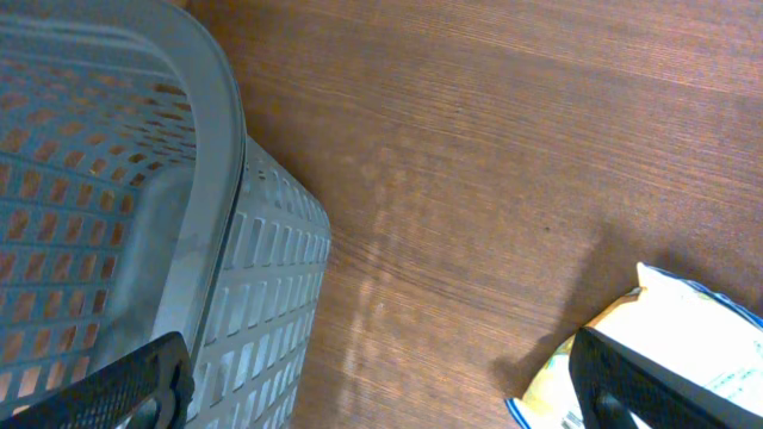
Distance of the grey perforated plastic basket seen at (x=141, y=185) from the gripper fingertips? About 441 millimetres
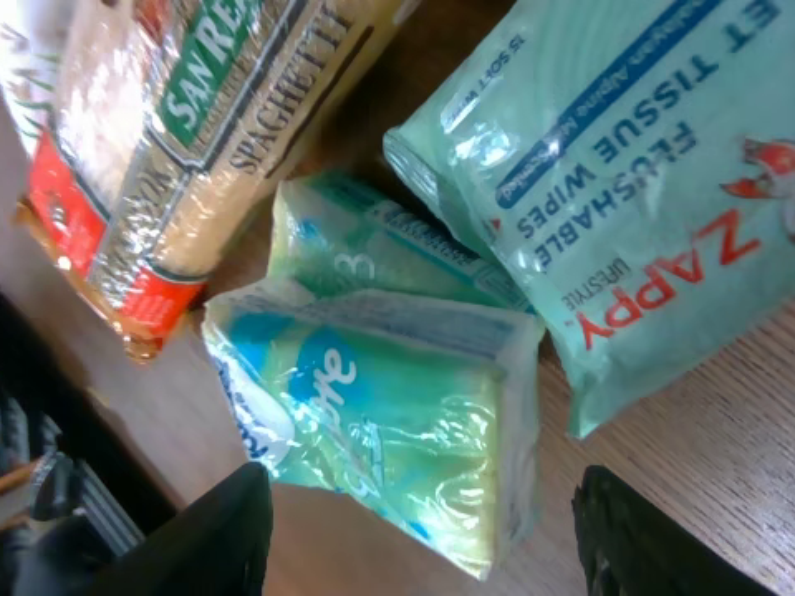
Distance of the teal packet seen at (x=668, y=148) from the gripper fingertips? About 69 millimetres
